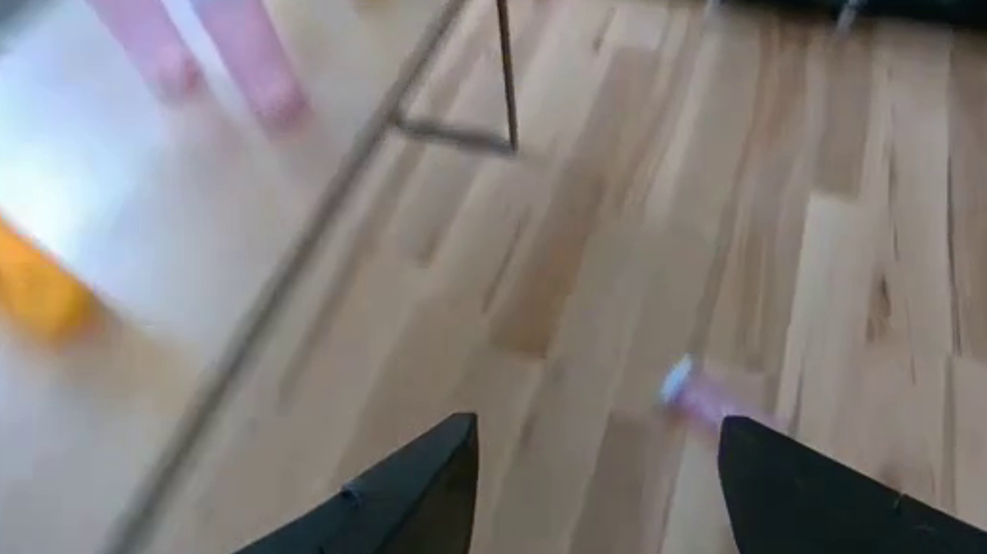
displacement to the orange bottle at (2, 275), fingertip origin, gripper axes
19cm left; 1cm up; 9cm forward
